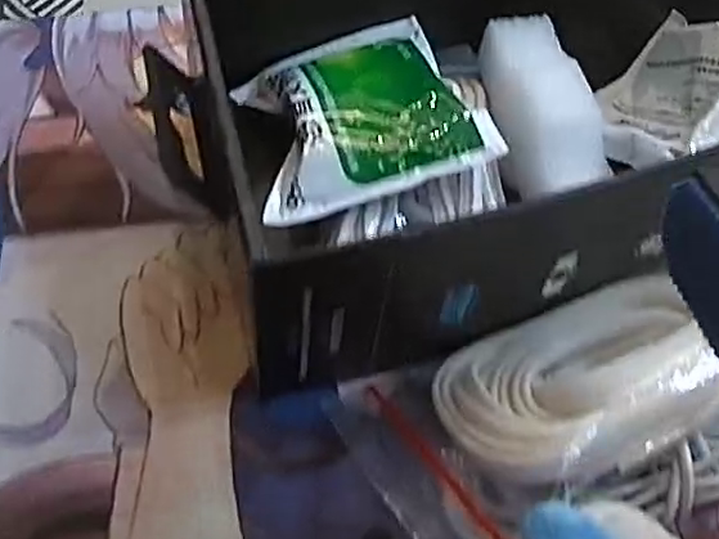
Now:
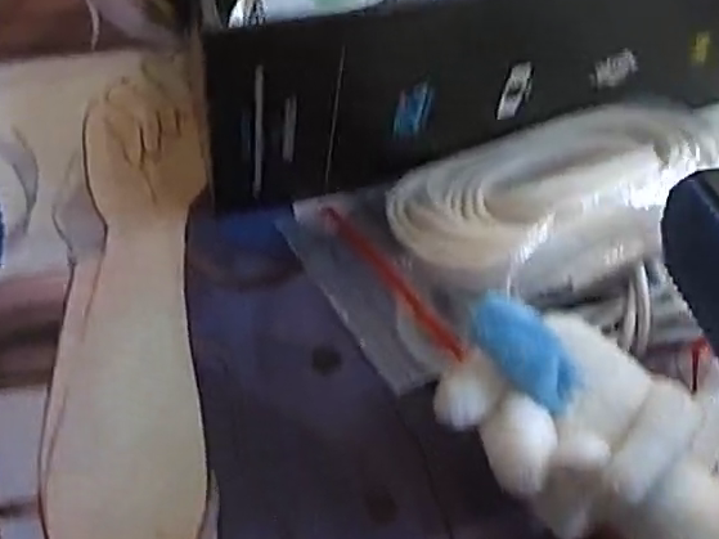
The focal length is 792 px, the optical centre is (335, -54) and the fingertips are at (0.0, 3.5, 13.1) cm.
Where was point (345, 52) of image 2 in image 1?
[393, 265]
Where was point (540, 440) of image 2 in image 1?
out of view
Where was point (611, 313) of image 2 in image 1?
[656, 486]
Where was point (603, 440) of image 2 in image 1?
out of view
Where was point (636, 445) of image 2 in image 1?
out of view
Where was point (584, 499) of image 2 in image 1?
out of view
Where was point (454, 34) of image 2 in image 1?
[503, 239]
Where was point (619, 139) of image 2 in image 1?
[664, 313]
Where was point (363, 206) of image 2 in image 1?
[406, 385]
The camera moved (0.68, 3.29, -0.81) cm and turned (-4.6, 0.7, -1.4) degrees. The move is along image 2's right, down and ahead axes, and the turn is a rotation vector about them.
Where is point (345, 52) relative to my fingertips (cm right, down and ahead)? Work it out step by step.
Same point in image 1: (393, 265)
Lens distortion: too large to triangulate
Depth by eye ≈ 17.3 cm
Right of the camera = (x − centre x) × depth ÷ focal length = (345 − 335) × 17.3 ÷ 792 = 0.2 cm
Down from the camera = (y − centre y) × depth ÷ focal length = (52 − (-54)) × 17.3 ÷ 792 = 2.3 cm
Offset = (right, down, depth) − fingertips = (0.2, 2.3, 17.3) − (0.0, 3.5, 13.1) = (0.2, -1.2, 4.2) cm
Would closing now pinch that exact spot? no
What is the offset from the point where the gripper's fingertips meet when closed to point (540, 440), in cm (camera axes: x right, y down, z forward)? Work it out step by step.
Same point in image 1: out of view, so can't triangulate
Depth by eye ≈ 12.4 cm
Right of the camera ≈ 3.9 cm
Down from the camera ≈ 9.3 cm
Offset = (right, down, depth) − fingertips = (3.9, 9.3, 12.4) − (0.0, 3.5, 13.1) = (3.9, 5.8, -0.7) cm
Would closing now pinch that exact spot? no
